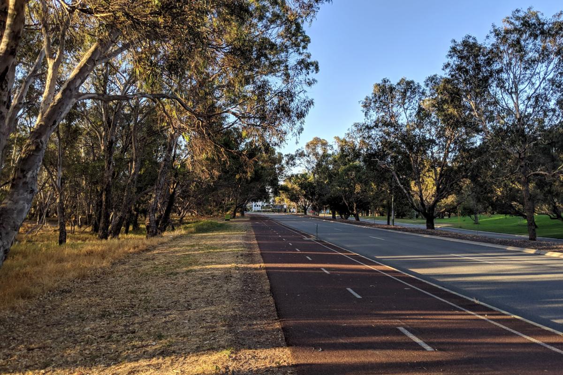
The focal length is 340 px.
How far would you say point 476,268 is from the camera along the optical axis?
1159 centimetres

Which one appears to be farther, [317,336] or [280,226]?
[280,226]

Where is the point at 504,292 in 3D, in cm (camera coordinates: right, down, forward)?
(552, 260, 841)

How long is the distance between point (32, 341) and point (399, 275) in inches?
354

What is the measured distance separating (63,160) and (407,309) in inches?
995

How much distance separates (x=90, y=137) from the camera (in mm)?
29578

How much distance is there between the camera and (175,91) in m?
11.4

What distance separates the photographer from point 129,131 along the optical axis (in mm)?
25391

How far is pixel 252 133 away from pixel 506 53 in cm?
1924

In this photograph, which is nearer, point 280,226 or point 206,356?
point 206,356

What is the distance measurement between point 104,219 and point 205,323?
16833mm

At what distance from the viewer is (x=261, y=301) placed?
7098 millimetres

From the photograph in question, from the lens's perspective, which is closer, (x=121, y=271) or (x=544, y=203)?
(x=121, y=271)

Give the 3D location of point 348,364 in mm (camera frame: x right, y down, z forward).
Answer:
(850, 2236, 4277)

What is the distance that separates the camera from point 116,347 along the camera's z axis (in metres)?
4.66

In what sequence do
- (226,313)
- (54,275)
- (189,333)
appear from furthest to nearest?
(54,275)
(226,313)
(189,333)

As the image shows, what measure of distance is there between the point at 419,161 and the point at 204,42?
2734cm

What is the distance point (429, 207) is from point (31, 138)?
103 feet

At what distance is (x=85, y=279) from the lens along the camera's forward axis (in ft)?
30.0

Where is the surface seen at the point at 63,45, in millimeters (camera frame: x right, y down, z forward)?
(-6451, -4201, 10031)

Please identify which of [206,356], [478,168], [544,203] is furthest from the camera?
[544,203]

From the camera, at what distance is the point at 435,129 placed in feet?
97.6

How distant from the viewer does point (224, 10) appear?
9758mm
